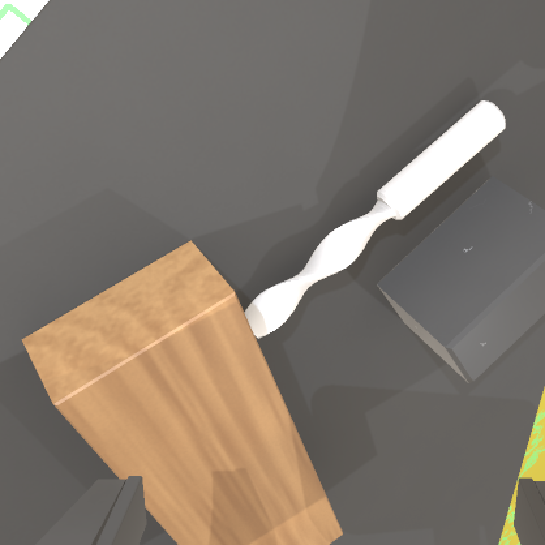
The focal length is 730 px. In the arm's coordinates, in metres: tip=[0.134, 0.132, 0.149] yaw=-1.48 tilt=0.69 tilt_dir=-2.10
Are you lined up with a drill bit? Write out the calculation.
Drill bit: pixel (386, 206)
Going straight down, the gripper lands at: (146, 256)
Gap right in the image ≈ 0.059 m
Gap up in the image ≈ -0.005 m (as if seen from straight overhead; perspective puts the point's pixel above the landing spot)
Image right, in the arm's axes = (cos(yaw), sin(yaw)) = (cos(-1.48), sin(-1.48)) = (0.091, -0.996)
Image up, in the arm's axes = (-sin(yaw), cos(yaw)) = (0.996, 0.091)
Move = gap right * image right + gap up * image up = 0.059 * (0.091, -0.996) + (-0.005) * (0.996, 0.091) = (0.000, -0.059) m
New position = tip + move = (0.134, 0.132) + (0.000, -0.059) = (0.134, 0.073) m
Distance to move = sqrt(0.000^2 + (-0.059)^2) = 0.059 m
Lined up (within 0.02 m)? 0.059 >= 0.02, so no
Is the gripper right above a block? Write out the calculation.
Block: pixel (191, 420)
Going straight down, the gripper lands at: (146, 256)
Gap right in the image ≈ -0.004 m
Gap up in the image ≈ -0.030 m
Image right, in the arm's axes = (cos(yaw), sin(yaw)) = (cos(-1.48), sin(-1.48)) = (0.091, -0.996)
Image up, in the arm's axes = (-sin(yaw), cos(yaw)) = (0.996, 0.091)
Move = gap right * image right + gap up * image up = -0.004 * (0.091, -0.996) + (-0.030) * (0.996, 0.091) = (-0.030, 0.001) m
New position = tip + move = (0.134, 0.132) + (-0.030, 0.001) = (0.104, 0.133) m
Distance to move = sqrt((-0.030)^2 + 0.001^2) = 0.030 m
Lined up (within 0.02 m)? 0.030 >= 0.02, so no
